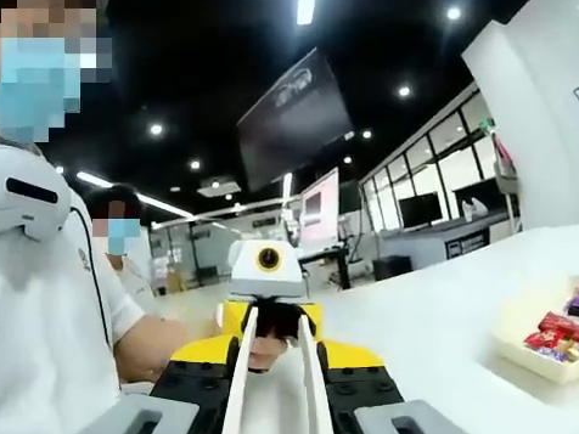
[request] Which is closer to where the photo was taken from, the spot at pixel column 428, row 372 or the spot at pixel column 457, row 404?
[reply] Weighing the spot at pixel column 428, row 372 against the spot at pixel column 457, row 404 for camera distance, the nearer is the spot at pixel column 457, row 404.
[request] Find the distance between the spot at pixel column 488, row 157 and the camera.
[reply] As far as I can tell, the spot at pixel column 488, row 157 is 291.3 centimetres from the camera.
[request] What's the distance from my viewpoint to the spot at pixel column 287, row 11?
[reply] The distance between the lens and the spot at pixel column 287, row 11 is 173.3 centimetres.
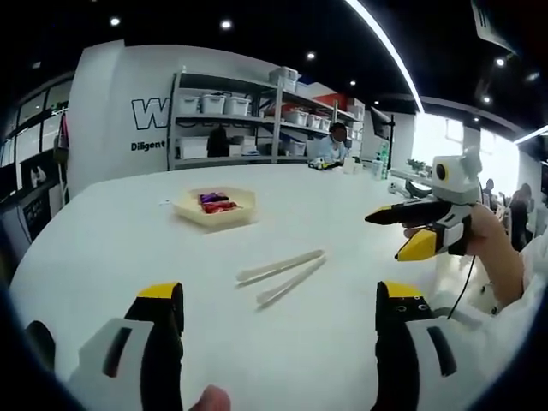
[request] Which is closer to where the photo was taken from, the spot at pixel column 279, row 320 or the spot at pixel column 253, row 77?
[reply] Weighing the spot at pixel column 279, row 320 against the spot at pixel column 253, row 77 for camera distance, the nearer is the spot at pixel column 279, row 320.
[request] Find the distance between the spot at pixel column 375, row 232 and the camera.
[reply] As far as I can tell, the spot at pixel column 375, row 232 is 37.4 centimetres from the camera.
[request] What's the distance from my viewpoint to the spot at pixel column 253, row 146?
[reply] The distance between the lens and the spot at pixel column 253, row 146 is 277.2 centimetres.
